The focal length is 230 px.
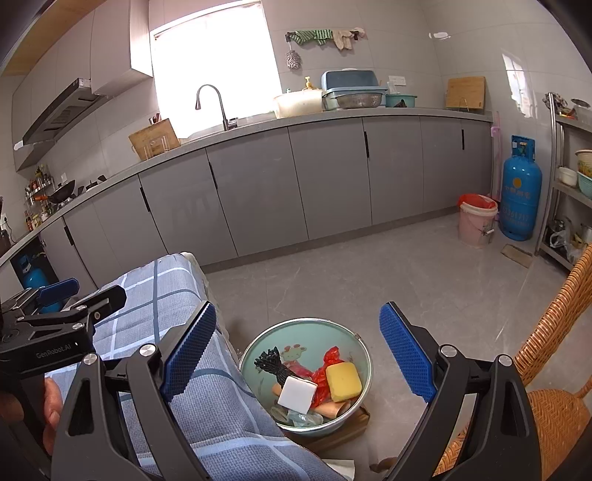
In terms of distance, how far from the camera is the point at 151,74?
1103 millimetres

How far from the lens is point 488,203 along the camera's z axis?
0.960 meters

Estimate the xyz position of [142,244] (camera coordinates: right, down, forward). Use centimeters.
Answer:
(-94.5, 0.5, 117.6)

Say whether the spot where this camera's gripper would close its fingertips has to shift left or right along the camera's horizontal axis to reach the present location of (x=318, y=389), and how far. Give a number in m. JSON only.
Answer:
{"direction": "right", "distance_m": 0.039}

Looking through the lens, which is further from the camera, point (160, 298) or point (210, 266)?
point (210, 266)

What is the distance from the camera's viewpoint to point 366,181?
1222 millimetres

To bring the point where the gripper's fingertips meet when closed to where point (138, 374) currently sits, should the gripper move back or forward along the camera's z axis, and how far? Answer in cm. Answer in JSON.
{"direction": "back", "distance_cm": 7.5}

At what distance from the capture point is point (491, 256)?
3.111ft

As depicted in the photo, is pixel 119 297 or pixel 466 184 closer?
pixel 119 297

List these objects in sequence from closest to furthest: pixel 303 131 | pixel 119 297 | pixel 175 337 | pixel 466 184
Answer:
pixel 175 337 → pixel 119 297 → pixel 303 131 → pixel 466 184

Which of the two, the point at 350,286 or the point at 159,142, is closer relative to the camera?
the point at 350,286

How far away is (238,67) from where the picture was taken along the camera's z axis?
1256mm

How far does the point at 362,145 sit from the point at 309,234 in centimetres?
58.7

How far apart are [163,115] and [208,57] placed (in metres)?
0.556

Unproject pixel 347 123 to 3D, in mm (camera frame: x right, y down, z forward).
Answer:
(267, -622, 1057)

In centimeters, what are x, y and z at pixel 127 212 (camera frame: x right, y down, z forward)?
(-99.3, -18.2, 107.0)

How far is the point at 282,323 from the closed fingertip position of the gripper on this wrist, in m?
0.308

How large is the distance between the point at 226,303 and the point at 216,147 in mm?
789

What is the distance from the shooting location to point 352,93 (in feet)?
3.532

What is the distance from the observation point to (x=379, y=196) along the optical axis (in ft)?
4.187

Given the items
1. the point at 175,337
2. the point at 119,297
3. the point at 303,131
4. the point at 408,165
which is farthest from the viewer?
the point at 408,165

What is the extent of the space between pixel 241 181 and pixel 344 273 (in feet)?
2.330

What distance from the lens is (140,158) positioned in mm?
1310

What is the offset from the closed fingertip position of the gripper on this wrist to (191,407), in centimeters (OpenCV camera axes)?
(-11.9, 14.8, 5.8)

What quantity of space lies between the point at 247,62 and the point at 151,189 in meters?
1.131

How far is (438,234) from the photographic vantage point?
1.253m

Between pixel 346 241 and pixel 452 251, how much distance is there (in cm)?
66.2
